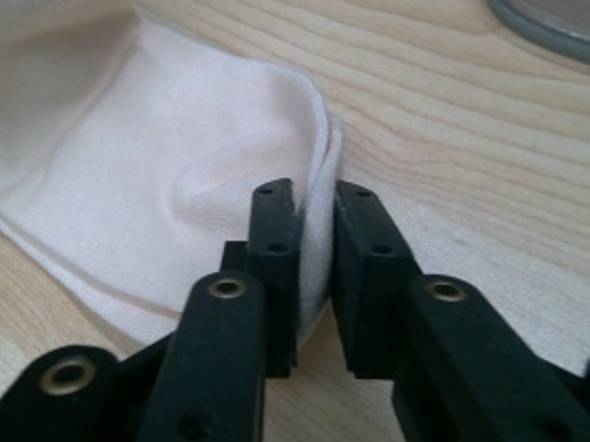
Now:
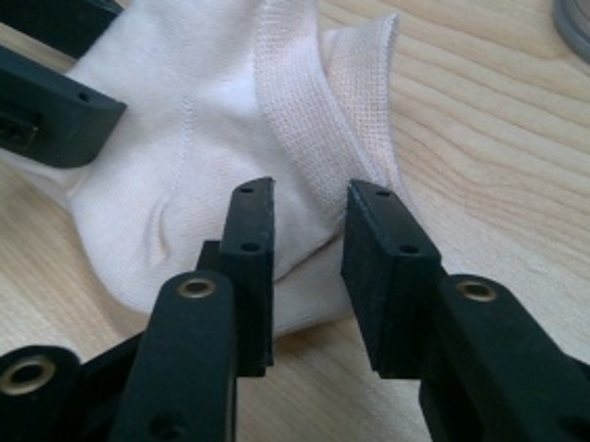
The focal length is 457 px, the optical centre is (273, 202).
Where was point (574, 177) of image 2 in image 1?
[501, 147]
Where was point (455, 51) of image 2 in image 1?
[387, 34]
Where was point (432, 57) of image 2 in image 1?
[364, 42]
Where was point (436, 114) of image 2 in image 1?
[367, 97]
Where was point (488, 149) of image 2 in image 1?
[418, 127]
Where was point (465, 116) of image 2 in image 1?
[396, 96]
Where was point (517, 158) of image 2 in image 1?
[446, 133]
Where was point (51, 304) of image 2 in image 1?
out of view
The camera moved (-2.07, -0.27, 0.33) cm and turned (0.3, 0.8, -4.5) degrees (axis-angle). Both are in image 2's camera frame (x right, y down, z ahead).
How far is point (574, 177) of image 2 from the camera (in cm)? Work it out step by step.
Match in image 1: (501, 147)
Lens distortion: small
With the camera's turn undone = (501, 147) rotated by (-0.3, -0.8, 4.5) degrees = (496, 167)
Shift in x = 496 - 574 = -78 px
Pixels from centre = 496 - 273 = 223 px
Depth = (focal length * move right - pixels from centre * move ahead) / shift = (457 * (-2.07) - 223 * 0.33) / (-78) = (-945.99 - 73.59) / (-78) = -1019.58 / (-78) = 13.1 cm
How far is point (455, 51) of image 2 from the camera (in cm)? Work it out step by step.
Match in image 1: (387, 34)
Lens distortion: small
With the camera's turn undone = (387, 34) rotated by (-0.3, -0.8, 4.5) degrees = (393, 46)
Shift in x = 393 - 455 = -62 px
Pixels from centre = 393 - 273 = 120 px
Depth = (focal length * move right - pixels from centre * move ahead) / shift = (457 * (-2.07) - 120 * 0.33) / (-62) = (-945.99 - 39.6) / (-62) = -985.59 / (-62) = 15.9 cm
